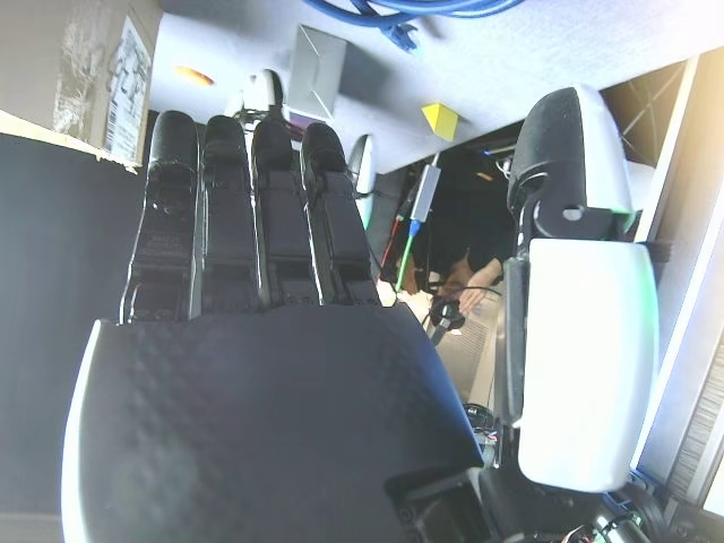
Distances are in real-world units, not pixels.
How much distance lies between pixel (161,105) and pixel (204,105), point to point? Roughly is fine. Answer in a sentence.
It's about 5 in.

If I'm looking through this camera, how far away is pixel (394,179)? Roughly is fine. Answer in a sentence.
It's 42 in away.

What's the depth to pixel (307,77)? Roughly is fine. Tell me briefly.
Maybe 12 in.

